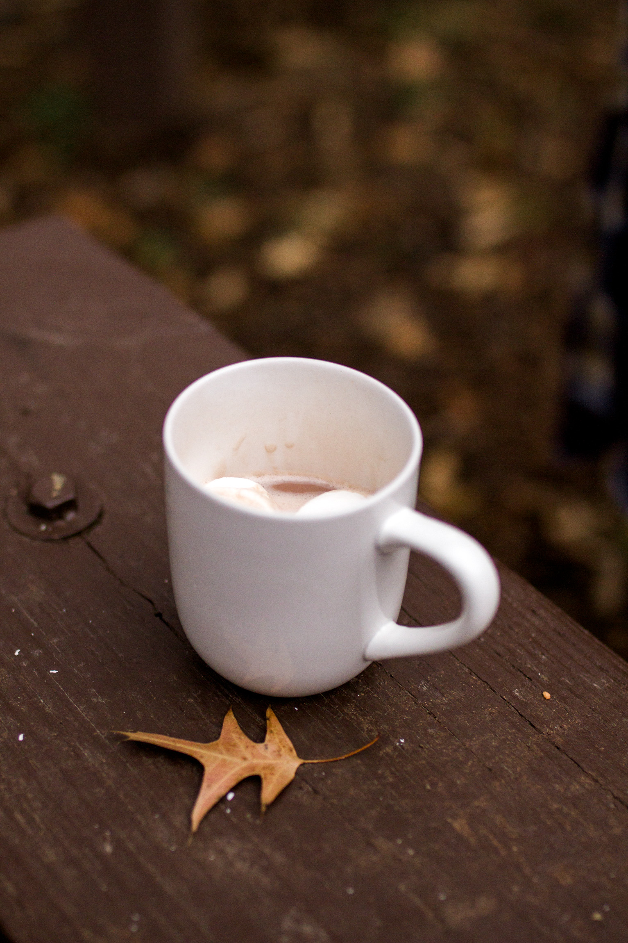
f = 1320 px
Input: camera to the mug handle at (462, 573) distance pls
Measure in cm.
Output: 42.3 centimetres.
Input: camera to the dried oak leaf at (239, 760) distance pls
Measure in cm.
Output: 46.7 centimetres.
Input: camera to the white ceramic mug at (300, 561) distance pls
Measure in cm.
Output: 43.3 centimetres.
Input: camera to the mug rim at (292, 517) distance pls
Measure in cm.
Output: 42.5 centimetres.
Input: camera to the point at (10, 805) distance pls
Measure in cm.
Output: 45.4 centimetres.
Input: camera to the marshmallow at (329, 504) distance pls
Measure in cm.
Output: 46.3 centimetres.
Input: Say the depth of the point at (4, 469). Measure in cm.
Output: 58.1 centimetres.
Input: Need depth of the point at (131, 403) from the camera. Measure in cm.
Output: 61.7 centimetres.
